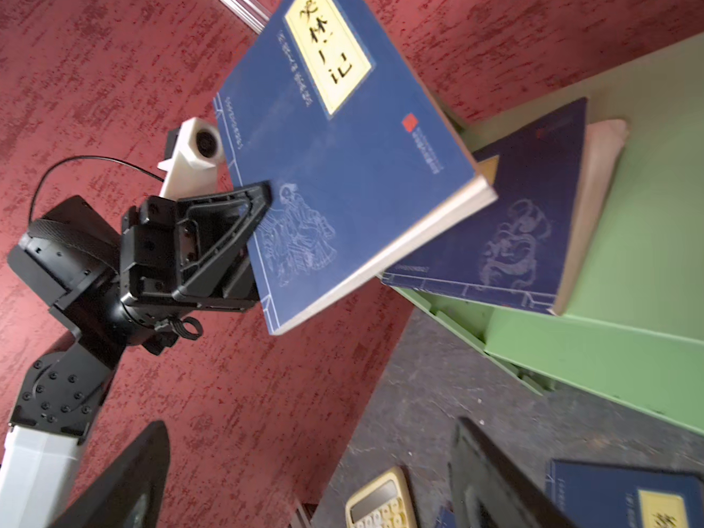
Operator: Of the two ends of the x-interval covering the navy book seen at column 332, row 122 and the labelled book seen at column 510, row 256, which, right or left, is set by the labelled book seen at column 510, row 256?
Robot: Right.
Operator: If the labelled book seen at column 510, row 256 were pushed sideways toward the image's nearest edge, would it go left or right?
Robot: Right.
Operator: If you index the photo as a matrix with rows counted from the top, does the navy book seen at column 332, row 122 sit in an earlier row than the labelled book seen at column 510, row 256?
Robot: Yes.
